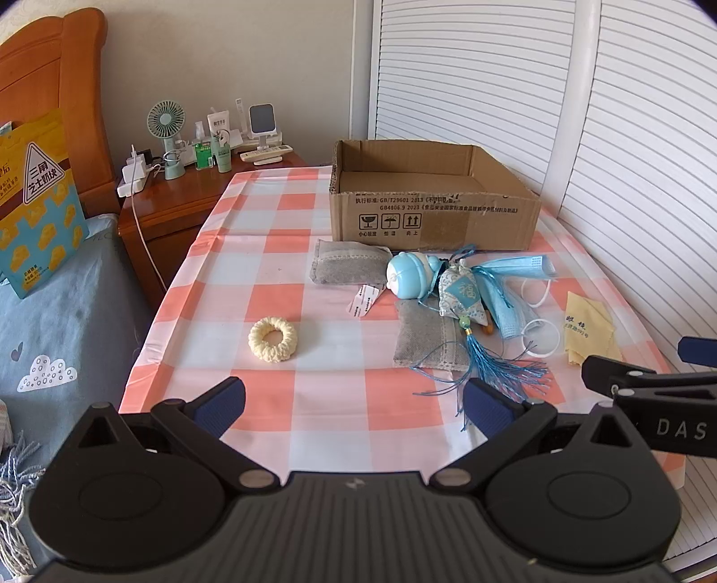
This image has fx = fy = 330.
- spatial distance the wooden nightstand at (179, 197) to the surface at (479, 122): 70.4 cm.
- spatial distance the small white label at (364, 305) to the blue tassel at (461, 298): 9.5 cm.
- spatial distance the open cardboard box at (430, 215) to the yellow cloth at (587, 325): 20.8 cm.
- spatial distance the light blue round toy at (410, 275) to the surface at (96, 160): 81.3 cm.
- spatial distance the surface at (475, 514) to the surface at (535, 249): 43.6 cm.
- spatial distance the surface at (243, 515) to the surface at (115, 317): 61.8 cm.
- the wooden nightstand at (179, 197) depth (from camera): 64.4 cm.
